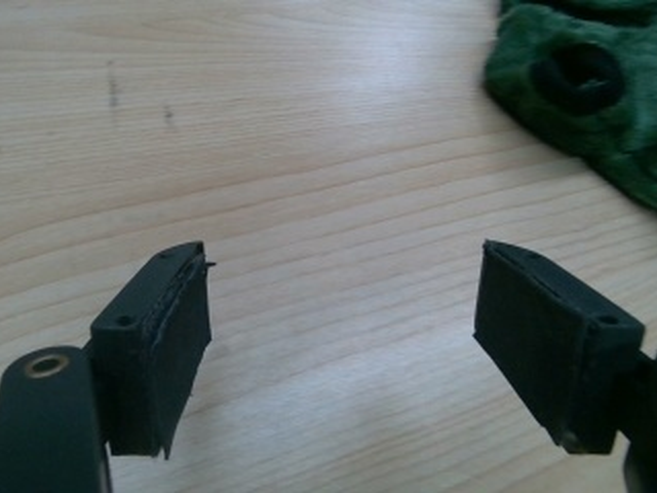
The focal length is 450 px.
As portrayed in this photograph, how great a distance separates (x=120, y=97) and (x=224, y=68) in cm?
4.9

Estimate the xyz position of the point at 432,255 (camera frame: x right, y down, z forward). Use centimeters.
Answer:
(3.8, 0.3, 16.9)

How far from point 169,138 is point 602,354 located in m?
0.161

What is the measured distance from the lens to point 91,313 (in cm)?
13.5

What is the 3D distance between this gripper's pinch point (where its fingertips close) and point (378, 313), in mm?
44

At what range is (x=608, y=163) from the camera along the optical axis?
20.3 cm

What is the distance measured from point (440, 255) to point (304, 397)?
0.241 ft

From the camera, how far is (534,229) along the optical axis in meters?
0.185

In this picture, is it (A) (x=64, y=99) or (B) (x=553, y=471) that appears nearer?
(B) (x=553, y=471)

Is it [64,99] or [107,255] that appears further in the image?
[64,99]

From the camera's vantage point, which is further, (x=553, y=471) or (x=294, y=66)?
(x=294, y=66)

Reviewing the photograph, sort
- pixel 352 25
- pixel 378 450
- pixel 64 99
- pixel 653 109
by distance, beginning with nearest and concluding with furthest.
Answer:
pixel 378 450, pixel 64 99, pixel 653 109, pixel 352 25

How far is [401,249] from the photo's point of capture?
168 mm

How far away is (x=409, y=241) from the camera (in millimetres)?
171

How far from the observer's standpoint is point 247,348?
0.139 meters

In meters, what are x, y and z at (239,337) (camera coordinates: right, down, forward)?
(-0.028, 0.029, 0.140)

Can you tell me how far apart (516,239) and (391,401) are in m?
0.085

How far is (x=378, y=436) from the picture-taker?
0.433ft

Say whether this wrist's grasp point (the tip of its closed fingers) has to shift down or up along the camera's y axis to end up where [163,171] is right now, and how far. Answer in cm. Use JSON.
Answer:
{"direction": "up", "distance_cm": 3.6}

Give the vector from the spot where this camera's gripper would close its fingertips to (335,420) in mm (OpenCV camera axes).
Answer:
(0, 44, 18)

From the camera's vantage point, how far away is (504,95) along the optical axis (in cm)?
21.9

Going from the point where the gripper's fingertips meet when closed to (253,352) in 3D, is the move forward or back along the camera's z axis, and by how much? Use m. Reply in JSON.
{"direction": "forward", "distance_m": 0.024}

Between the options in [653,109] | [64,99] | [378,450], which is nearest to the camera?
[378,450]

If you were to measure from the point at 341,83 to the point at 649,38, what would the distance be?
6.42 inches

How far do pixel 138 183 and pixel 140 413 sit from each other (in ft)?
0.382

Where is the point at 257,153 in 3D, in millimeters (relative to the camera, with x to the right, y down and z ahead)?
(-29, -38, 180)

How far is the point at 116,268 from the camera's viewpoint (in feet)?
0.472
